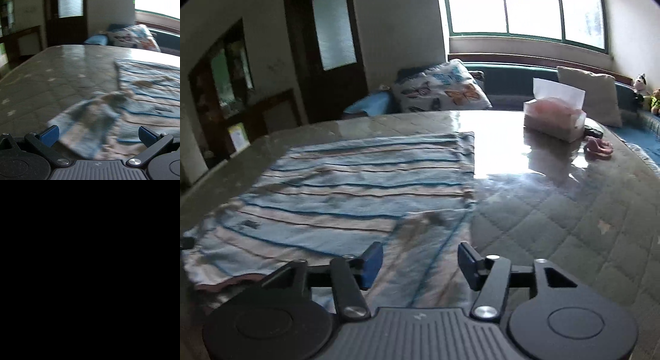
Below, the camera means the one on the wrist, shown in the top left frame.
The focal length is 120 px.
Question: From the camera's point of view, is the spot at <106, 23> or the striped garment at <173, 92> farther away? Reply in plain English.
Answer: Between the striped garment at <173, 92> and the spot at <106, 23>, the more distant from the lens is the spot at <106, 23>.

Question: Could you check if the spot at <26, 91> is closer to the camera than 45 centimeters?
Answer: yes

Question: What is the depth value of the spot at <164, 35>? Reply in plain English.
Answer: From the viewpoint of this photo, the spot at <164, 35> is 152.0 centimeters away.

